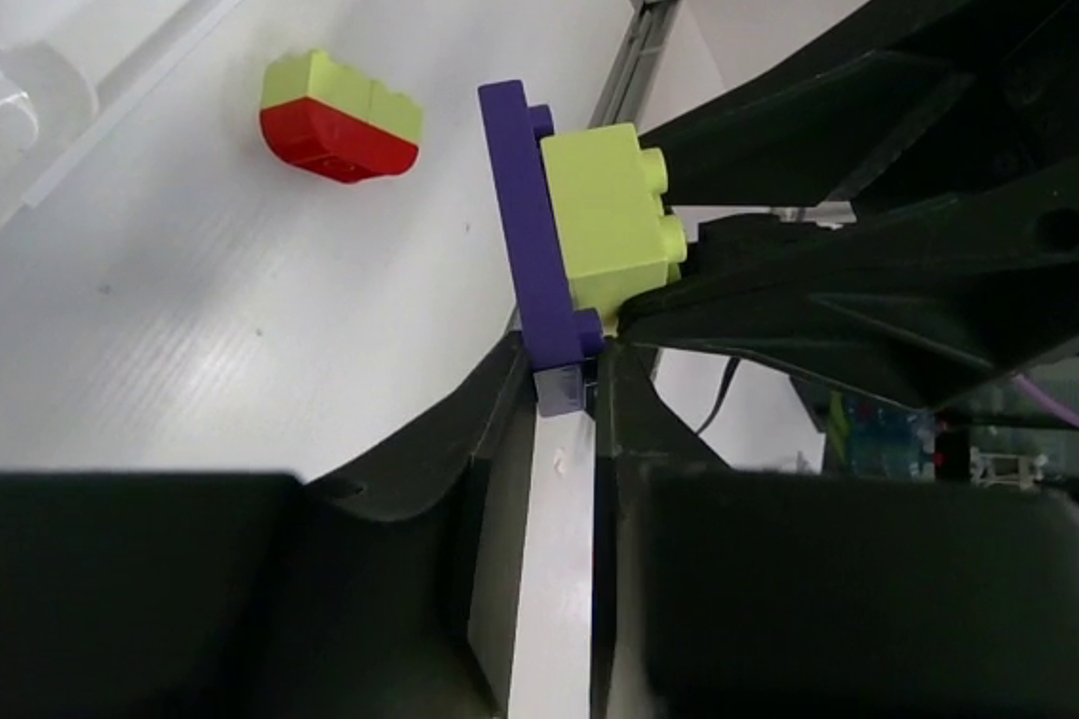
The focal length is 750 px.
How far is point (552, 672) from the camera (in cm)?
45.8
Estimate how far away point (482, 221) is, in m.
0.43
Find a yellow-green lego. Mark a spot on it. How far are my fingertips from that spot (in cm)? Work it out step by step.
Where the fingertips would meet: pixel (553, 353), depth ≈ 14.9 cm
Yellow-green lego: pixel (619, 244), depth ≈ 14.1 cm
Forward = object depth - fingertip depth = 14.1 - 14.9 = -0.8 cm
Right of the fingertips ≈ 1.3 cm
Down from the fingertips ≈ -2.1 cm
Straight-line distance = √(forward² + right² + down²) = √((-0.8)² + 1.3² + (-2.1)²) = 2.6 cm
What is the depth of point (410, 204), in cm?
38.6
